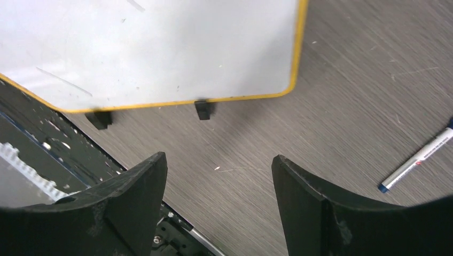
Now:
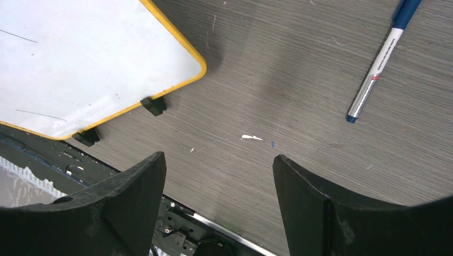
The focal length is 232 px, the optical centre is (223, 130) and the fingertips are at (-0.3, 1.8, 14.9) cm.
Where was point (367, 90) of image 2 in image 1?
[406, 170]
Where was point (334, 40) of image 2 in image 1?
[397, 118]
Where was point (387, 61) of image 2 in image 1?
[433, 152]
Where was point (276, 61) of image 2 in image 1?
[339, 116]
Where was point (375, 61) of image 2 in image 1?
[423, 148]
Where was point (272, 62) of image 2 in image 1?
[335, 115]
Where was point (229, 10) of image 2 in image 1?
[316, 52]
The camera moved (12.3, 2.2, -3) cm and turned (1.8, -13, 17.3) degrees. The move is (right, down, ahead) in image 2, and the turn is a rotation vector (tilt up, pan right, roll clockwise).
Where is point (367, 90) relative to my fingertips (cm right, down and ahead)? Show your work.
In image 1: (406, 170)
Lens distortion: small
With the camera's turn undone = (406, 170) rotated by (-1.8, 13, -17.3) degrees = (519, 108)
Shift in x = 519 − 367 = 152 px
Pixels from centre = 519 − 223 = 296 px
Depth = (focal length × move right − pixels from centre × move ahead) ÷ shift = (232 × 12.3 − 296 × (-3)) ÷ 152 = (2853.6 − (-888)) ÷ 152 = 3741.6 ÷ 152 = 24.6 cm
Right of the camera ≈ 15.5 cm
Down from the camera ≈ -4.4 cm
Offset = (right, down, depth) − fingertips = (15.5, -4.4, 24.6) − (-0.3, 1.8, 14.9) = (15.8, -6.2, 9.7) cm
Is that point where the fingertips would close? no
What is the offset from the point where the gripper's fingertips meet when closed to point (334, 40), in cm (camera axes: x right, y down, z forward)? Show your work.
In image 1: (397, 118)
Lens distortion: small
With the camera's turn undone = (397, 118) rotated by (-1.8, 13, -17.3) degrees = (482, 51)
Shift in x = 482 − 334 = 148 px
Pixels from centre = 482 − 223 = 259 px
Depth = (focal length × move right − pixels from centre × move ahead) ÷ shift = (232 × 12.3 − 259 × (-3)) ÷ 148 = (2853.6 − (-777)) ÷ 148 = 3630.6 ÷ 148 = 24.5 cm
Right of the camera ≈ 11.9 cm
Down from the camera ≈ -9.7 cm
Offset = (right, down, depth) − fingertips = (11.9, -9.7, 24.5) − (-0.3, 1.8, 14.9) = (12.2, -11.5, 9.6) cm
Is that point where the fingertips would close? no
